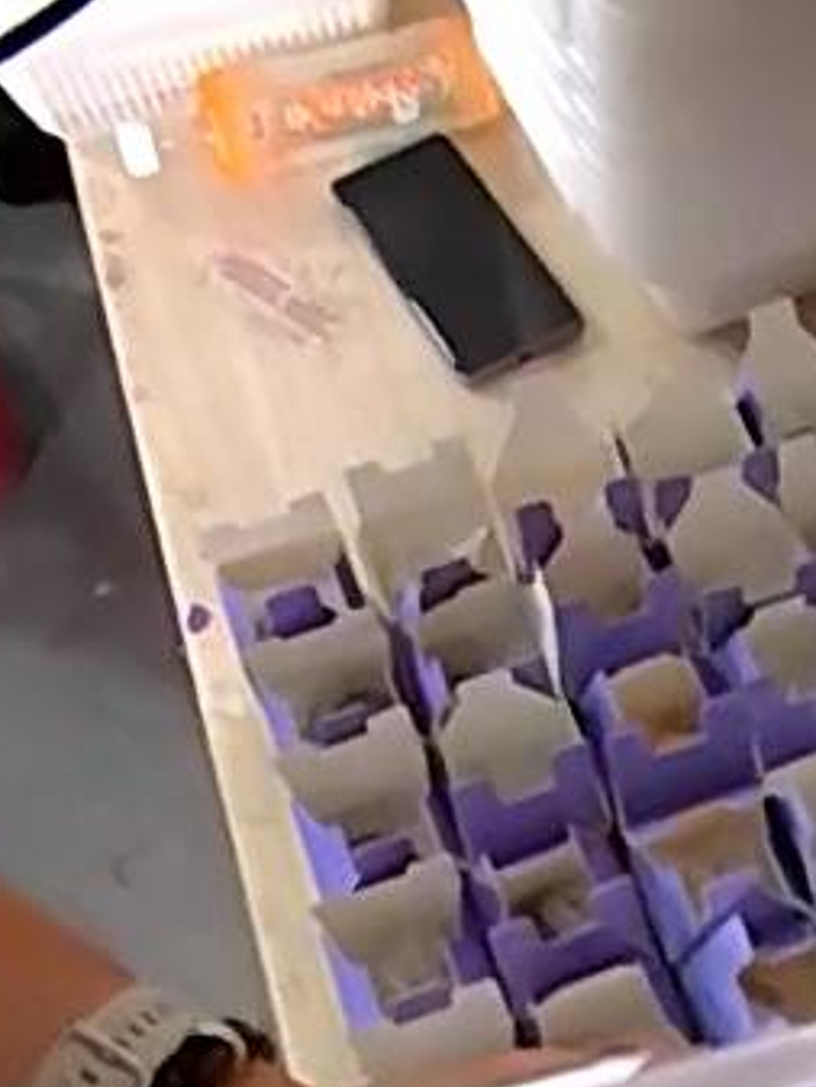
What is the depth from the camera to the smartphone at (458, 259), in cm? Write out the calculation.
Edges: (385, 154), (531, 364)
Actual size parallel to the image plane ≈ 13.7 cm
Apparent size = √((531 - 385)² + (364 - 154)²) = 256 px
Focal length ≈ 1810 px
Distance = focal length · actual size / apparent size = 1810 · 13.7 / 256 = 96.9 cm
